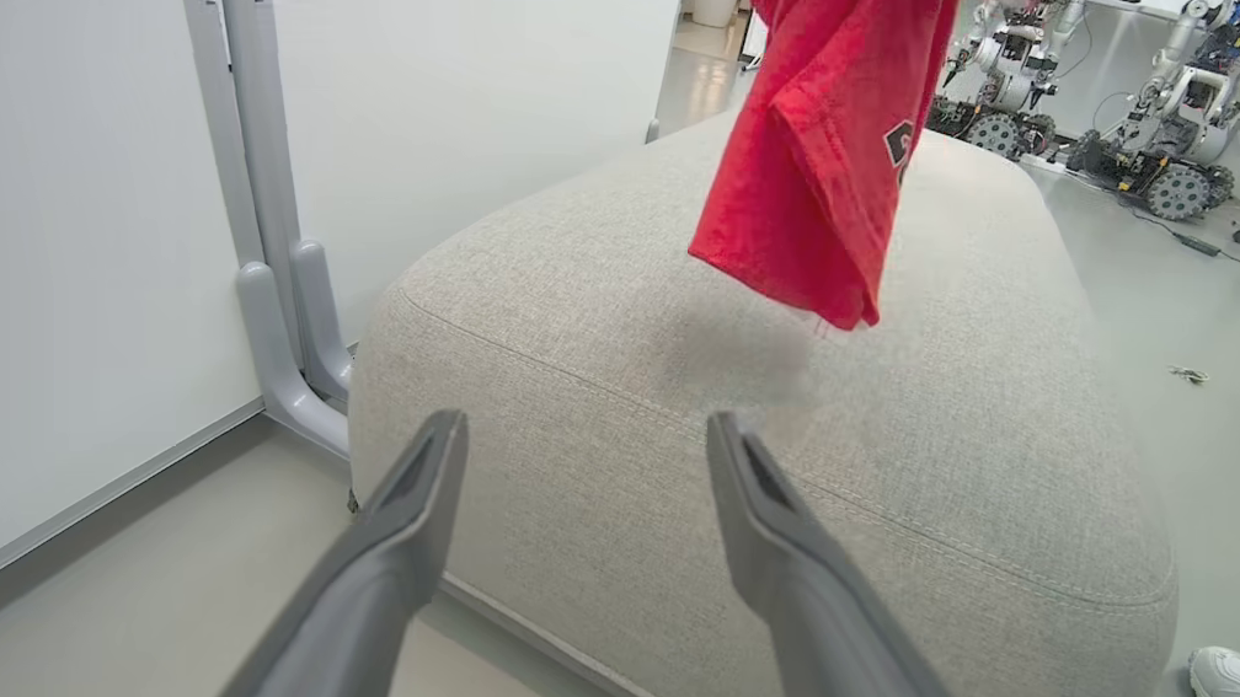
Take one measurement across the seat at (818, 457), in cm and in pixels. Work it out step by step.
Real span: about 54.6 cm
Opposite edges: (349, 432), (1152, 475)
Span in the image = sqrt((1152 - 349)^2 + (475 - 432)^2) = 804 px
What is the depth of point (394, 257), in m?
0.79
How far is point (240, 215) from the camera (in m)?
0.57
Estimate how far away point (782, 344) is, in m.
0.38
